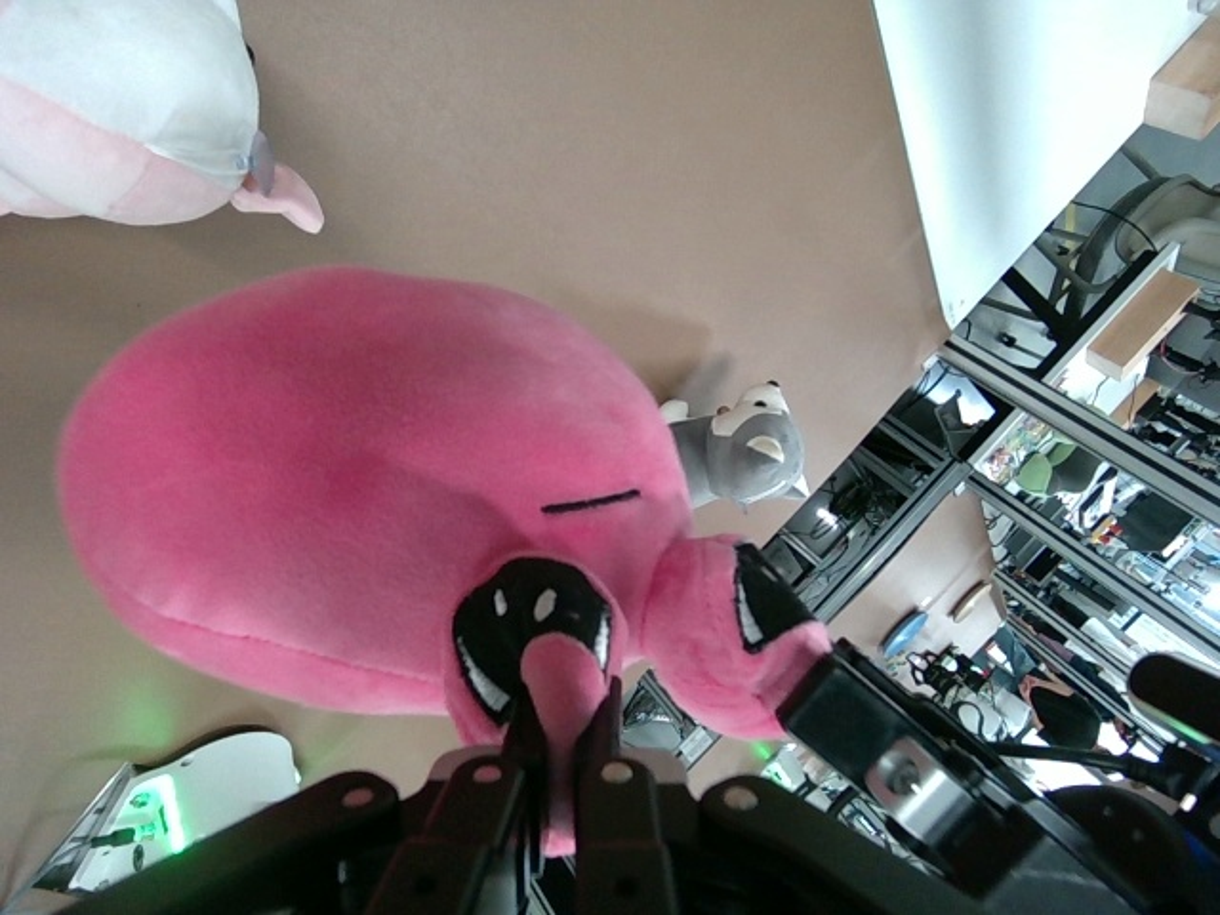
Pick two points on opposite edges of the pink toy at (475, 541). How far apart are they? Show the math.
True size ≈ 21.8 cm
Edges: (119, 357), (780, 698)
Size in pixels = √((780 - 119)² + (698 - 357)²) = 744 px
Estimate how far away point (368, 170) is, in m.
0.485
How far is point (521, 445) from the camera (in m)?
0.198
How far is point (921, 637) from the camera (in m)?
2.419
